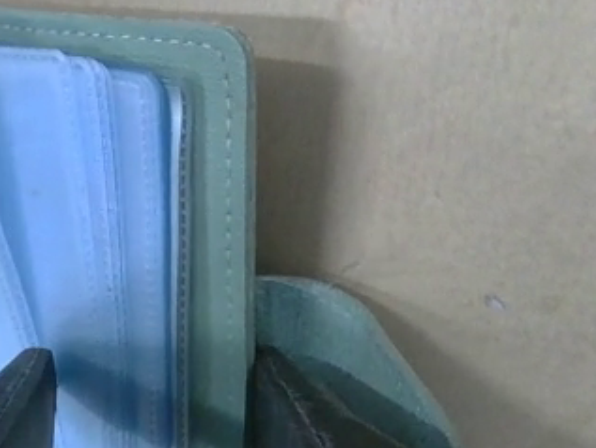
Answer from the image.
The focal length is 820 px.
1. Find the depth of point (177,4).
Its depth is about 0.138 m.
2. distance from point (480,160) to point (499,96)?
My estimate is 0.010 m.
3. Let me know the depth of point (499,96).
Estimated at 0.124 m.
4. Give the depth of point (410,305) relative to the camera.
The depth is 0.138 m.
5. How far away does point (480,160) sit from the point where this was shot?
It's 0.128 m away.
